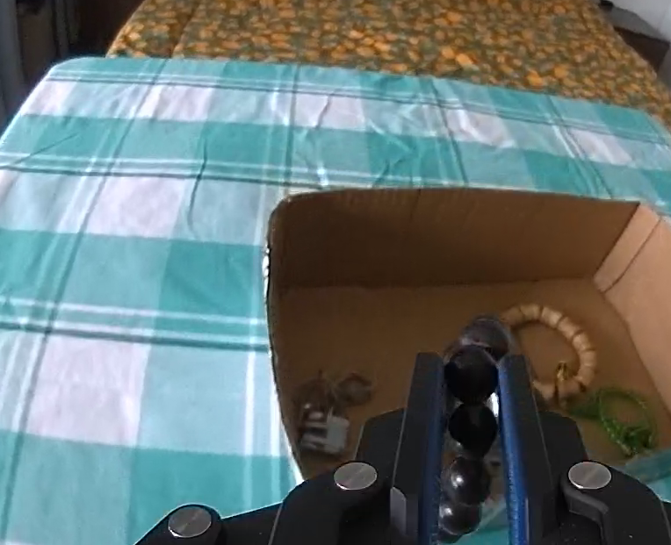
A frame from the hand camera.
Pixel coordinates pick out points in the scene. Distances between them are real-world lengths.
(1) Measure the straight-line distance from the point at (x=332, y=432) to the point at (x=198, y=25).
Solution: 53.2 inches.
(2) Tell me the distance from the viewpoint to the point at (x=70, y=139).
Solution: 19.7 inches.
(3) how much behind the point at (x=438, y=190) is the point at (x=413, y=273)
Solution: 2.2 inches.
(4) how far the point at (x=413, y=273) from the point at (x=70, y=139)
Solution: 14.7 inches.
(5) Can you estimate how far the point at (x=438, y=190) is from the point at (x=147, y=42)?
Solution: 46.0 inches.
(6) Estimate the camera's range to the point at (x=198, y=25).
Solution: 53.6 inches.
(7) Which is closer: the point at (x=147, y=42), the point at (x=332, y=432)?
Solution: The point at (x=332, y=432).
